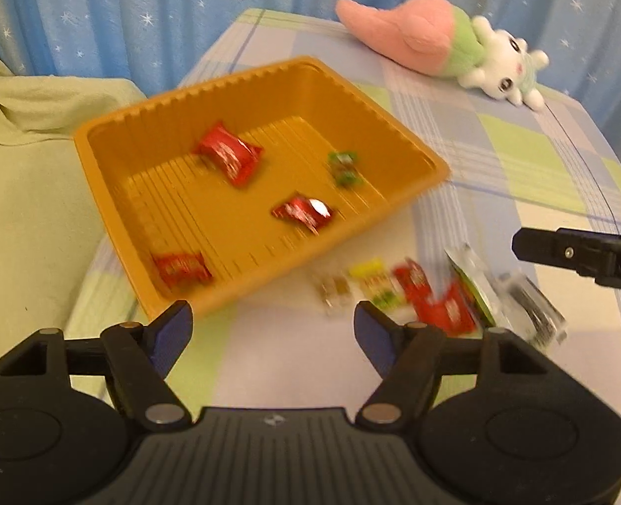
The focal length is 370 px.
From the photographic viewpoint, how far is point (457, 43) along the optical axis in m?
0.456

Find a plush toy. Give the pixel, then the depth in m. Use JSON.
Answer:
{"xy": [447, 35], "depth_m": 0.448}

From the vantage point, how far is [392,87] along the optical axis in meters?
0.497

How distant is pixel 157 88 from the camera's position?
0.823 metres

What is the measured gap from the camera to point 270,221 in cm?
32.1

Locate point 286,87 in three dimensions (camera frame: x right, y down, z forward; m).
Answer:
(-0.023, -0.179, 0.374)

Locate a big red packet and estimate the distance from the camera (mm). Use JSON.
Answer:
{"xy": [229, 153], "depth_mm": 322}

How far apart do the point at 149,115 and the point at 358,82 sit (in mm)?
313

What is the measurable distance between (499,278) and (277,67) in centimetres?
31.0

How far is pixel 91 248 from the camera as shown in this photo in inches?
25.38

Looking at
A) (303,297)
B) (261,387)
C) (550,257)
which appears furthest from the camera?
(303,297)

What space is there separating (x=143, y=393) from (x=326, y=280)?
9.13 inches

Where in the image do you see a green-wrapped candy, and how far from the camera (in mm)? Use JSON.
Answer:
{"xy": [344, 169], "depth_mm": 357}

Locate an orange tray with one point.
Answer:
(120,181)

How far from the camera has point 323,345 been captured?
0.269m

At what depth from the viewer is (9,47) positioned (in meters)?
0.661

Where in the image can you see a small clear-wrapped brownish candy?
(334, 293)

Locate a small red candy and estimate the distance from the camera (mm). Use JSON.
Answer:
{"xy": [303, 212], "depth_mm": 316}

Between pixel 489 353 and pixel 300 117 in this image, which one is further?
pixel 300 117

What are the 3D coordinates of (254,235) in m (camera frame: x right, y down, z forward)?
(-0.048, -0.014, 0.311)

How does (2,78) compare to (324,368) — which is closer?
(324,368)

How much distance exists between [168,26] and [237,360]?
31.39 inches

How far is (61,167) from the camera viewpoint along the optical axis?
0.738 m
